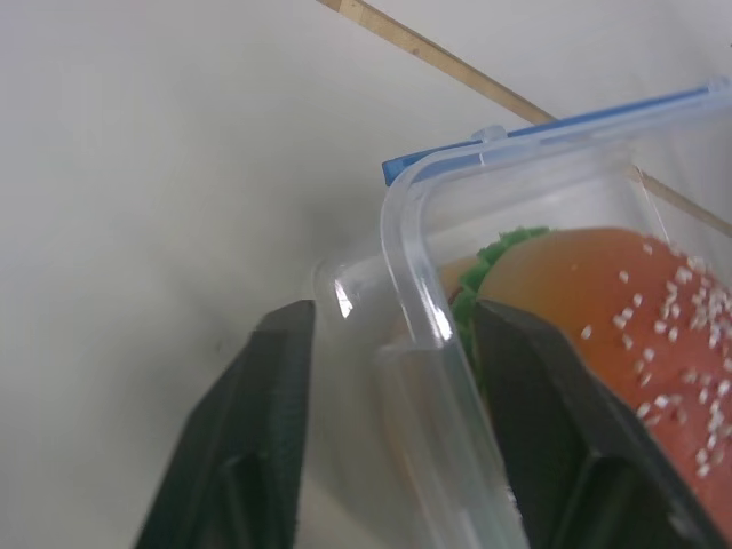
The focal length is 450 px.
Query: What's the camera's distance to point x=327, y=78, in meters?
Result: 0.144 meters
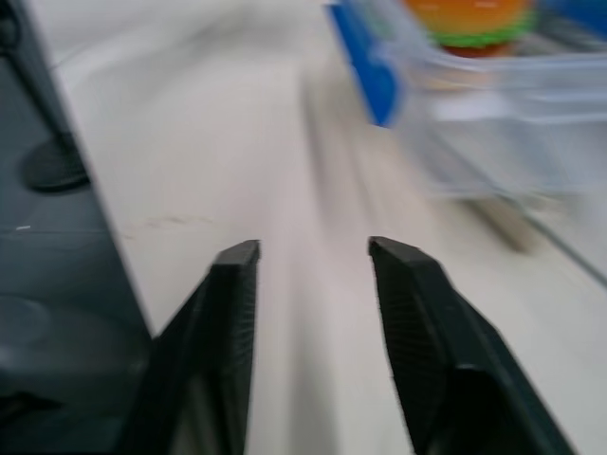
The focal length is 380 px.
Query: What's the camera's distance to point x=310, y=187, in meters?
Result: 0.234 meters
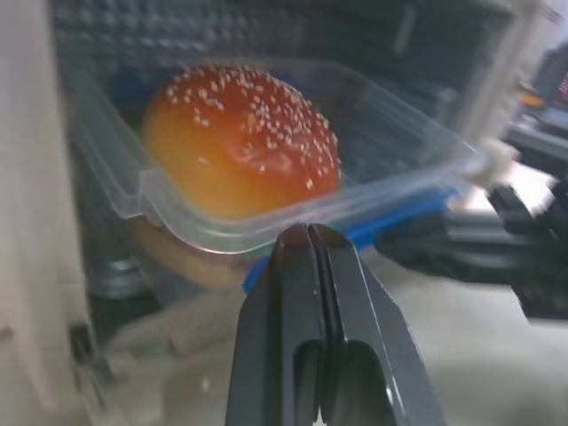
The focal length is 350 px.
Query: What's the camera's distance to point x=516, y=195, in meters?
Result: 0.226 meters
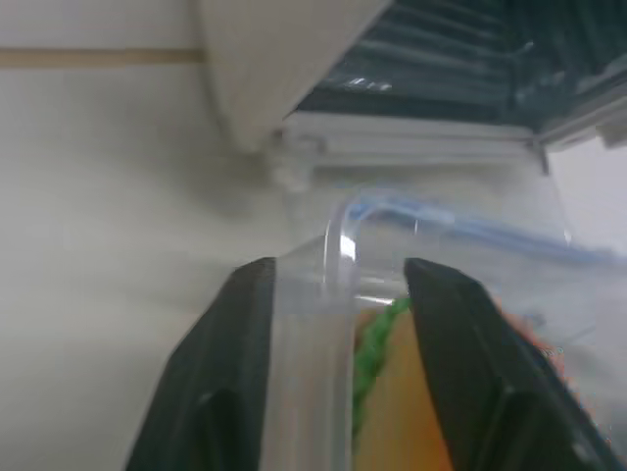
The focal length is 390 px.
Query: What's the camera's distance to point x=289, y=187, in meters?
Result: 0.191 meters
